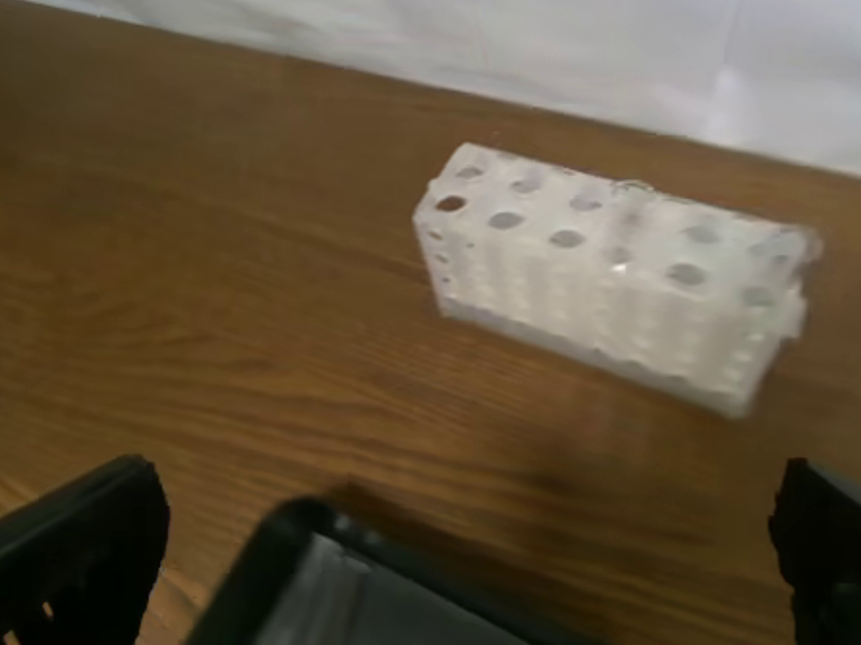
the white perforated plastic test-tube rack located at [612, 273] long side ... 221 millimeters
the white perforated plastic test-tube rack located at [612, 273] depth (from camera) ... 291 millimeters
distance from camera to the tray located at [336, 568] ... 305 millimeters
